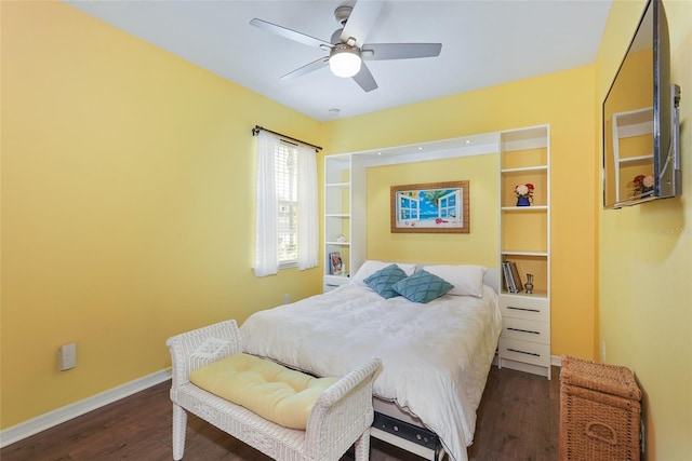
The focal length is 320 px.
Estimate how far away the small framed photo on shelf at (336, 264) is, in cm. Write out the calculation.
Edges: (335, 251), (336, 275)
True size ≈ 30.5 cm
Size in the image = √((336 - 335)² + (275 - 251)²) = 24 px
Distance = focal length × true size / size in the image = 320 × 30.5 / 24 = 406.7 cm
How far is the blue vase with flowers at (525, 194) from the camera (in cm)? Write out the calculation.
Edges: (525, 183), (525, 206)
True size ≈ 22.3 cm
Size in the image = 206 - 183 = 23 px
Distance = focal length × true size / size in the image = 320 × 22.3 / 23 = 310.3 cm
